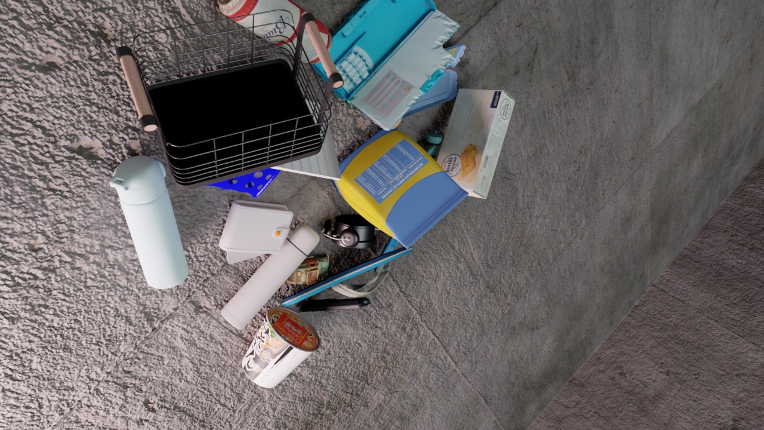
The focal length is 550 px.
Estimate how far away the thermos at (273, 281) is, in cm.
101.8
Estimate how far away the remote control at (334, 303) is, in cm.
111.2
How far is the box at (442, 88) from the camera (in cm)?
103.7
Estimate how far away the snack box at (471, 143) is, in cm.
108.6
